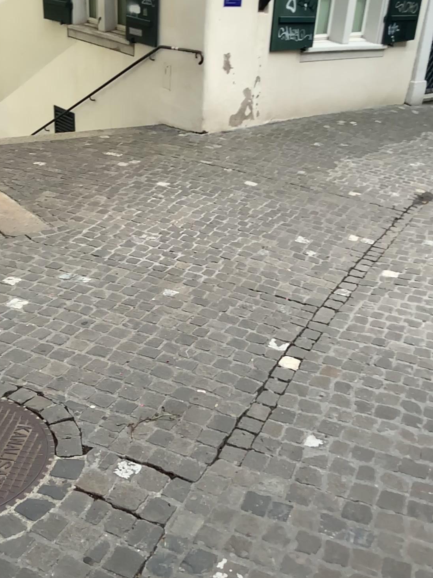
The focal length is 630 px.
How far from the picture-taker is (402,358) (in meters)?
3.20

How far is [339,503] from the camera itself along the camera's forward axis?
2196mm

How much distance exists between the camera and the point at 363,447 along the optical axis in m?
2.50

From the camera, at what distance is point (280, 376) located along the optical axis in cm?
299

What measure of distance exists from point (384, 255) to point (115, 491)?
299 cm

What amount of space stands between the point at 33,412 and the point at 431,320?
229 centimetres

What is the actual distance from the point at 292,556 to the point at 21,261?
267 centimetres

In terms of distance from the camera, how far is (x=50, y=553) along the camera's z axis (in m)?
1.89

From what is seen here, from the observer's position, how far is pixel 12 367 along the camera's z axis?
2813 millimetres

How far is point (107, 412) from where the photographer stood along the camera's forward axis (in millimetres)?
2587

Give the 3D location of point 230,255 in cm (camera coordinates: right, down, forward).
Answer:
(10, -23, 431)

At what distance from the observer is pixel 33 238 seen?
4.34 m

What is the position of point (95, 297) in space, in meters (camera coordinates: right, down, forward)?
(-0.69, 0.04, 3.56)

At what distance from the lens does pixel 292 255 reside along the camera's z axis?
14.5 ft

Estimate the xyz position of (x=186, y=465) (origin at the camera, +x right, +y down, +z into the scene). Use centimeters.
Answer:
(-11, 66, 235)

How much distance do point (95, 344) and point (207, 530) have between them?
1283mm

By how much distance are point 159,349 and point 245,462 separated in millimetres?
880
